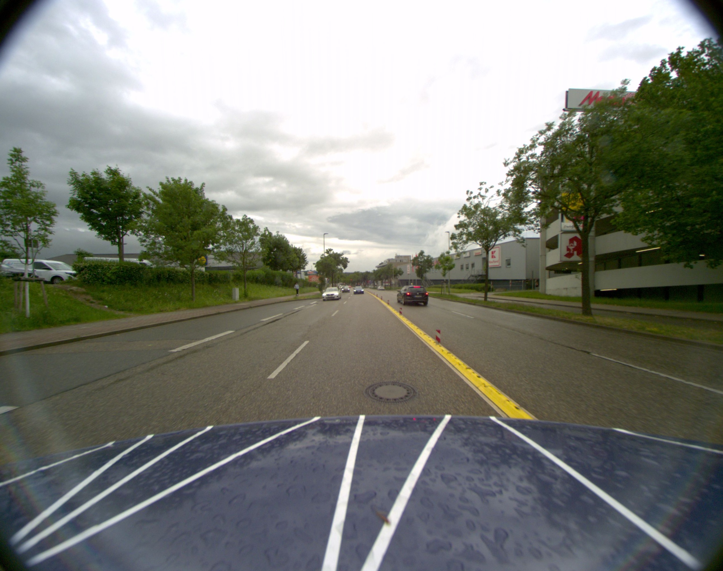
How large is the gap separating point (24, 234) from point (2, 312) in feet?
9.75

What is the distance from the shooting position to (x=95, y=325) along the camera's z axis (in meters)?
10.6

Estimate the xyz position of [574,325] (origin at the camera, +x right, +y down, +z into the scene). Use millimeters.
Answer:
(8229, 1454, 9878)

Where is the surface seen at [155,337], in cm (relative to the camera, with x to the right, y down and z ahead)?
(-736, 173, 901)

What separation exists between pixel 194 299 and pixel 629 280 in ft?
107

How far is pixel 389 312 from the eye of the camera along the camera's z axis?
14780mm

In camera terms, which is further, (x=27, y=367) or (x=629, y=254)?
(x=629, y=254)

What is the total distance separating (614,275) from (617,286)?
2.77ft

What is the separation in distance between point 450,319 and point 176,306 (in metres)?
16.7

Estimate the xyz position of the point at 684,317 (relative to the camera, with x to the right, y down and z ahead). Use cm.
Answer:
(1488, 136, 1174)

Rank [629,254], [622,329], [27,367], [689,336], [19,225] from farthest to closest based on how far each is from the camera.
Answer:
[629,254], [19,225], [622,329], [689,336], [27,367]

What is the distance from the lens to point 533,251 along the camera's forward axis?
4248 cm

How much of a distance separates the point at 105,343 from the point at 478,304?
1990 cm

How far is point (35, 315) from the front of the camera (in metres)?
9.35

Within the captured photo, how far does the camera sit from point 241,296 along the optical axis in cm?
2761

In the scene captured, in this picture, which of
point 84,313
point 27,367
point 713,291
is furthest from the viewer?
point 713,291

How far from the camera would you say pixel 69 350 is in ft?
23.3

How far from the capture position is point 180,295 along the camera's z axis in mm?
18773

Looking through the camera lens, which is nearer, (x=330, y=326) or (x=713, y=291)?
(x=330, y=326)

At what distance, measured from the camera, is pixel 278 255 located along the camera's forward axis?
179 ft

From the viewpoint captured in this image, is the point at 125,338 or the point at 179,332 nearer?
the point at 125,338

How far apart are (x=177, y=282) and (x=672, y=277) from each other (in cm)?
3695

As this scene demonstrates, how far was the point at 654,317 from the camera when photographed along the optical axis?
1241 cm
